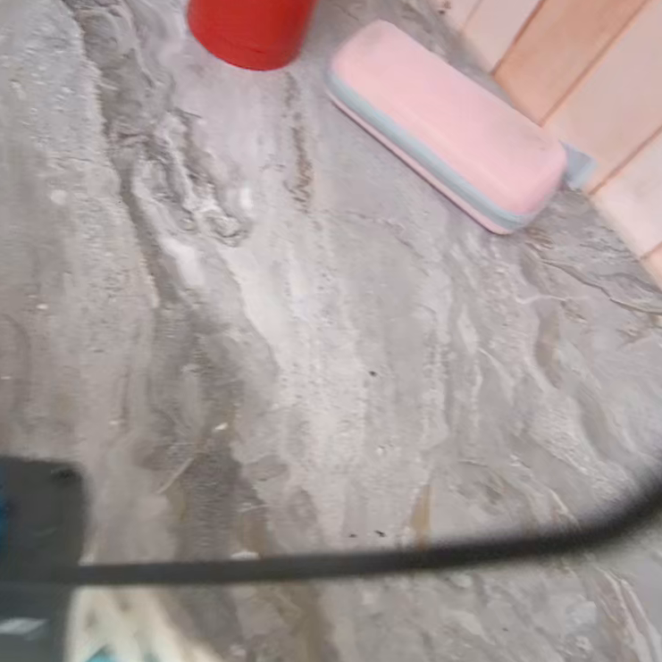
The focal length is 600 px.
The real width of the pink case at [455, 132] is roughly 7.2 cm.
Based on the photo, the length of the pink case at [455, 132] is estimated at 16.8 cm.
From the viewpoint of this photo, the pink case at [455, 132] is 39.7 cm away.
